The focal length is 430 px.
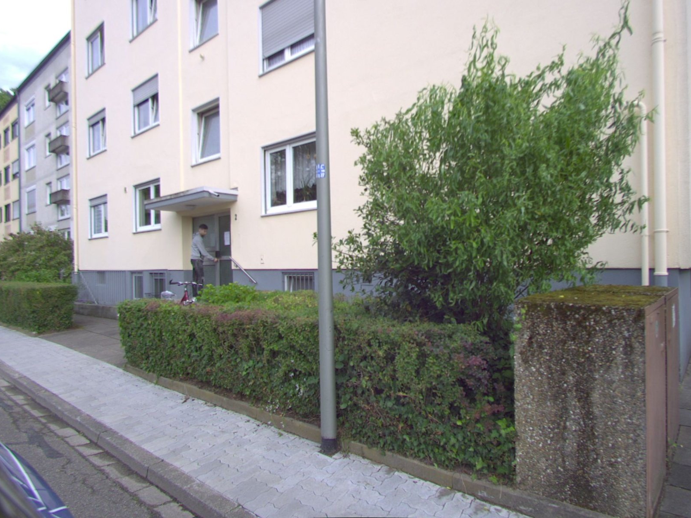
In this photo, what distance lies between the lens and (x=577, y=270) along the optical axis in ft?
9.28

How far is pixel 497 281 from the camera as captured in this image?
2820 mm

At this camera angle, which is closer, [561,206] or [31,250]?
[561,206]

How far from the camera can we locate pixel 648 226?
290 cm

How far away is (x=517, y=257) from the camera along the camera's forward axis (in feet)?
8.41

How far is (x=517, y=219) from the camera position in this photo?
2.66 metres

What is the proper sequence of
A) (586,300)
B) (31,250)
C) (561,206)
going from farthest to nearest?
(31,250) → (561,206) → (586,300)

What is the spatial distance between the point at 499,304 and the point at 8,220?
39.7 meters

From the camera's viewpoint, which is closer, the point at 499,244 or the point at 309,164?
the point at 499,244

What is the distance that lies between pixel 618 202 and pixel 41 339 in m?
9.92

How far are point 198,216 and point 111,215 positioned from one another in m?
4.80

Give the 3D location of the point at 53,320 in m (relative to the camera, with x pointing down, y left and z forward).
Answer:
(1.25, 6.14, 9.37)

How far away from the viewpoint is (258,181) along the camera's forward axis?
8.78 m

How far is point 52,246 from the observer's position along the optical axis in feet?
55.6

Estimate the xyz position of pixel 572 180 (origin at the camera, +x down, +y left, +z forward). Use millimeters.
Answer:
(-485, -1437, 2667)

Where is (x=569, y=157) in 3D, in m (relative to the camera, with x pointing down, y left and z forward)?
(-0.61, -1.38, 2.60)

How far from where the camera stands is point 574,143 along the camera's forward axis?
2.59 metres

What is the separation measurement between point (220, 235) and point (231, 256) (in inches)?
41.9

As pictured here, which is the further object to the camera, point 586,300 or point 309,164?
point 309,164

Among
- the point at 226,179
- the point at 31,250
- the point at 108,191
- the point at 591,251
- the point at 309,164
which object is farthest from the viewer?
the point at 31,250

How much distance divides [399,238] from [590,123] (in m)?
1.68

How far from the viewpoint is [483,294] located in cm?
323

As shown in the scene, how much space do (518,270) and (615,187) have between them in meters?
1.01
